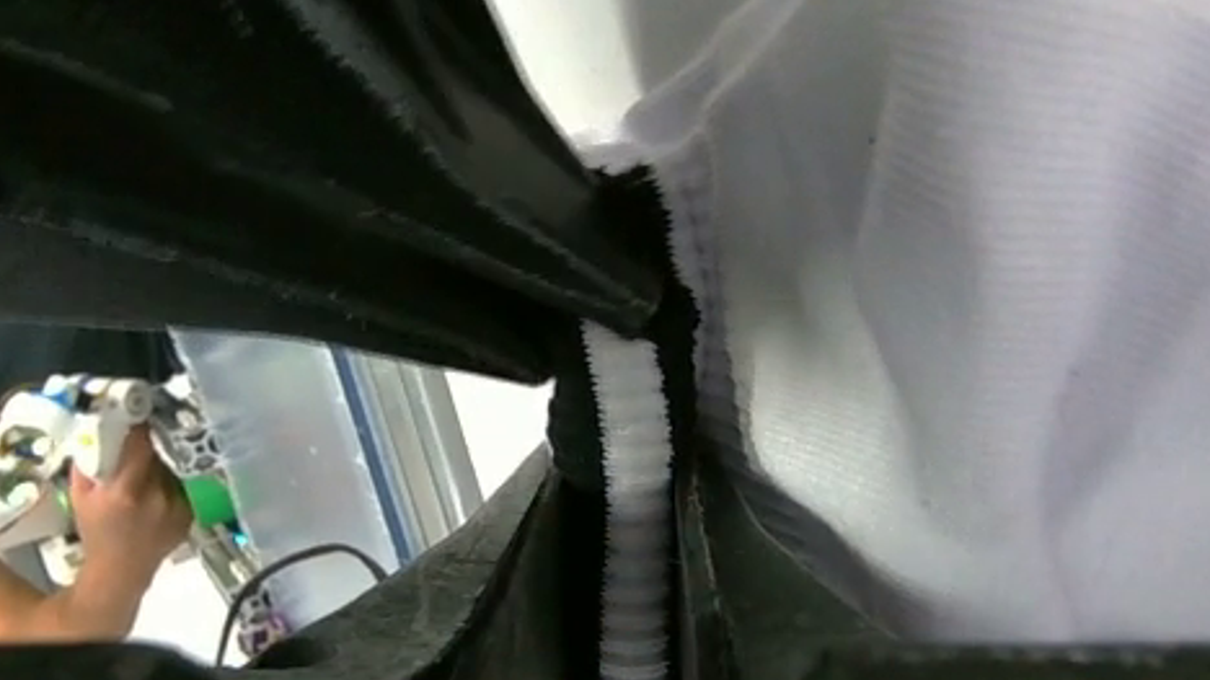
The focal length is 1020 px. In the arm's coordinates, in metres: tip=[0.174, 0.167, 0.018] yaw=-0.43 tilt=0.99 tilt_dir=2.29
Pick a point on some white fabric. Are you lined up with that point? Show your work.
White fabric: pixel (1074, 270)
Going straight down, the gripper lands at: (692, 433)
Error right in the picture ≈ 0.059 m
Error up in the picture ≈ 0.052 m
Picture right, in the arm's axes = (cos(yaw), sin(yaw)) = (cos(-0.43), sin(-0.43)) = (0.909, -0.417)
Picture up, in the arm's axes = (-sin(yaw), cos(yaw)) = (0.417, 0.909)
Move = error right * picture right + error up * picture up = 0.059 * (0.909, -0.417) + 0.052 * (0.417, 0.909) = (0.075, 0.023) m
New position = tip + move = (0.174, 0.167) + (0.075, 0.023) = (0.249, 0.190) m
Length of the move = sqrt(0.075^2 + 0.023^2) = 0.078 m
Lined up (within 0.02 m)? 0.078 >= 0.02, so no
